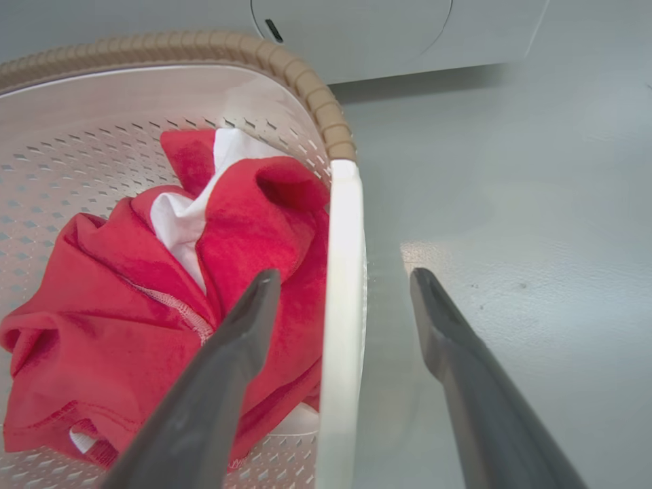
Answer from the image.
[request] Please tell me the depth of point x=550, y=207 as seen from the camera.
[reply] It's about 0.25 m away.
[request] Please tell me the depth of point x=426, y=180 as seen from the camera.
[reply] It's about 0.28 m away.
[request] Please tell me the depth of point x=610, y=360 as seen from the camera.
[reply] It's about 0.21 m away.
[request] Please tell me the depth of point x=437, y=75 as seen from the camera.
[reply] It's about 0.30 m away.
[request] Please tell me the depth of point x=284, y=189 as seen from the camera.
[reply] It's about 0.18 m away.
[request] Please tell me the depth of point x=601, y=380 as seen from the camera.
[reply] It's about 0.21 m away.
